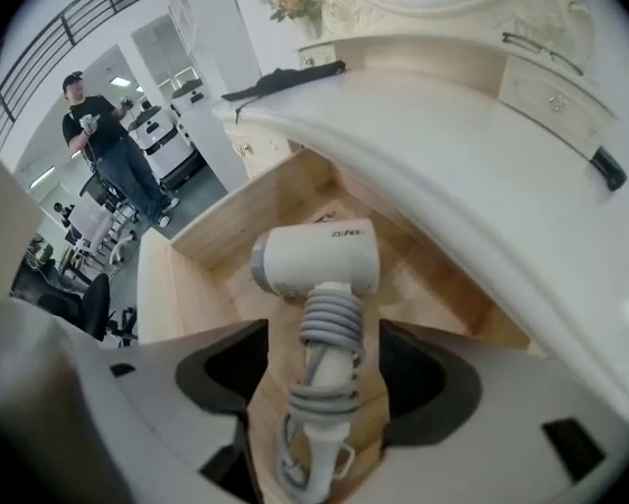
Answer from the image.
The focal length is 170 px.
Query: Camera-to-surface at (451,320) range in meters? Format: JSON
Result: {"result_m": 0.135}
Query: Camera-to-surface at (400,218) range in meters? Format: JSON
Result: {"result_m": 0.187}
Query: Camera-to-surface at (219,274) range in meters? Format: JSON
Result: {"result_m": 0.226}
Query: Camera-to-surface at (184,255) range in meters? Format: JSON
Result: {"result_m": 0.197}
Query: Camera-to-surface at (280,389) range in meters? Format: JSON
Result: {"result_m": 0.147}
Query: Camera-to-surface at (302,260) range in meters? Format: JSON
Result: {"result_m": 0.134}
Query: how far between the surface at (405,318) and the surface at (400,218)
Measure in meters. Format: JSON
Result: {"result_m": 0.114}
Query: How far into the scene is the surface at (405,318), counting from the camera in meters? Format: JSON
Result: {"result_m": 0.149}
